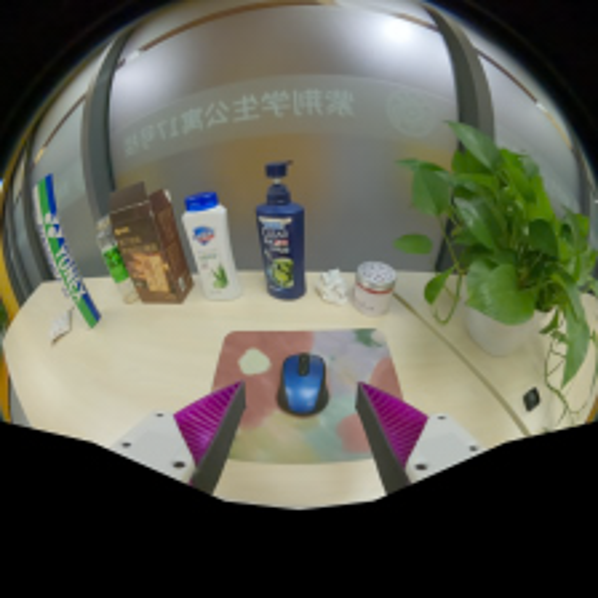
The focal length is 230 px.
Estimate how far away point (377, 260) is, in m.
0.587
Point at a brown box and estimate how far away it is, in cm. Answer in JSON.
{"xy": [145, 238], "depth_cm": 34.0}
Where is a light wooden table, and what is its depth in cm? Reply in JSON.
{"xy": [134, 361], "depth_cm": 31.9}
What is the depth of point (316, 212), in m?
0.520
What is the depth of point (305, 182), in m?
0.476
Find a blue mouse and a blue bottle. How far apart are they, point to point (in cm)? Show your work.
Blue mouse: at (303, 383), depth ~ 26.1 cm
Blue bottle: at (276, 225), depth ~ 34.0 cm
Offset in the image plane ~ 21.2 cm
Depth offset = 34.0 - 26.1 = 7.9 cm
Distance = sqrt(offset in the image plane**2 + depth offset**2) = sqrt(21.2**2 + 7.9**2) = 22.6 cm
